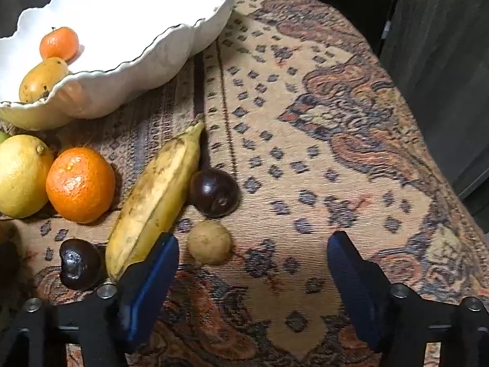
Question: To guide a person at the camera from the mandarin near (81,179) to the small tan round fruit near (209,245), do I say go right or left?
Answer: right

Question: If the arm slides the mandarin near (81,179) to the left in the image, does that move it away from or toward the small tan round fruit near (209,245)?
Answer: away from

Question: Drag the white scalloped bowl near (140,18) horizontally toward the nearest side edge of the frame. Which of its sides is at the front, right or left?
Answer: left

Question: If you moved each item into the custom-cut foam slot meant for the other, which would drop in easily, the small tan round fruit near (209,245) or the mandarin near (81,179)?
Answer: the small tan round fruit

